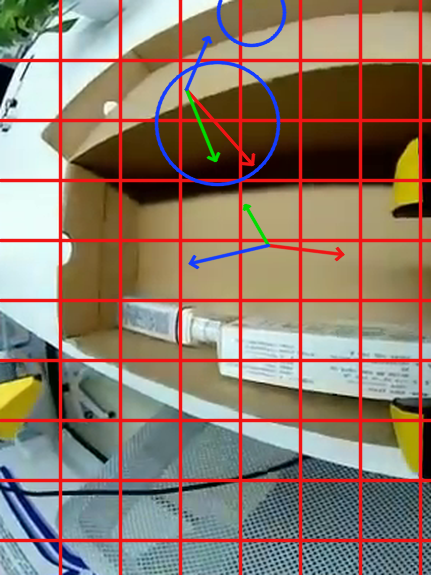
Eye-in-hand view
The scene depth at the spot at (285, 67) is 11.6cm.
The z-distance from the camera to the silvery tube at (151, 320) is 24.7cm.
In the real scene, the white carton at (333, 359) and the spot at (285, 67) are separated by 14.3cm, point to point.
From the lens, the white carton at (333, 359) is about 13.0cm away.
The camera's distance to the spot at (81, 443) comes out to 190.7cm.
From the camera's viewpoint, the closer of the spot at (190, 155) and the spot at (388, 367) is the spot at (388, 367).
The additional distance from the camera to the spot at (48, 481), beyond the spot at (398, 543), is 128.1cm.
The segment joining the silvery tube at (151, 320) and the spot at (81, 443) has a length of 222.1cm.
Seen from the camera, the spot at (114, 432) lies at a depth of 172.8cm.
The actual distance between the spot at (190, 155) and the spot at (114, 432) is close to 192.9cm.
